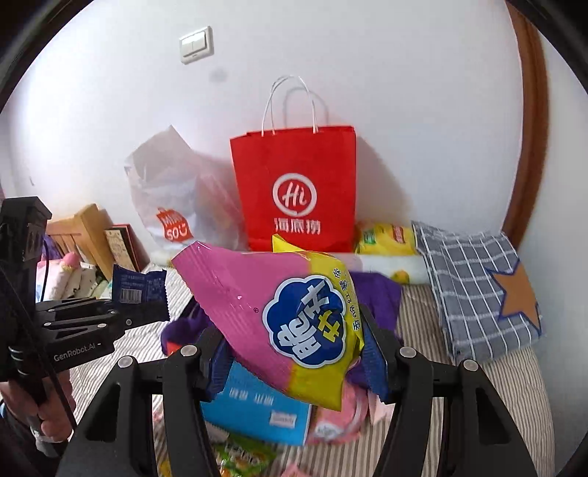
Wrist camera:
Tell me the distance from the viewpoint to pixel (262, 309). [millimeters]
82
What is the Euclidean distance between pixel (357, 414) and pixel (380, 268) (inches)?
10.6
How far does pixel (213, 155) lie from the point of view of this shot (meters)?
0.491
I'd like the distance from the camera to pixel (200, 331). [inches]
13.2
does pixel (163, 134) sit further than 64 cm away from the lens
No.
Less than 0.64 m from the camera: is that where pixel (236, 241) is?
Yes.
